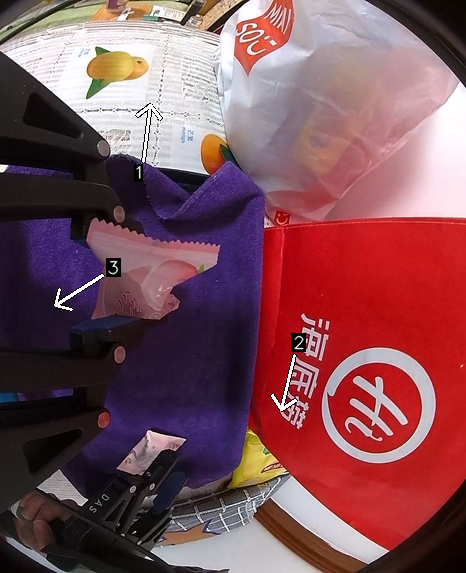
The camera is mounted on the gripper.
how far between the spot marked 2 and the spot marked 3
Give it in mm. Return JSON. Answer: {"answer_mm": 205}
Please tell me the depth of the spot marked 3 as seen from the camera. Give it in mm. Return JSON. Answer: {"answer_mm": 137}
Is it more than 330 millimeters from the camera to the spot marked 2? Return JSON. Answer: {"answer": false}
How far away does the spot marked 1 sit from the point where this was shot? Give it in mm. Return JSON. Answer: {"answer_mm": 146}
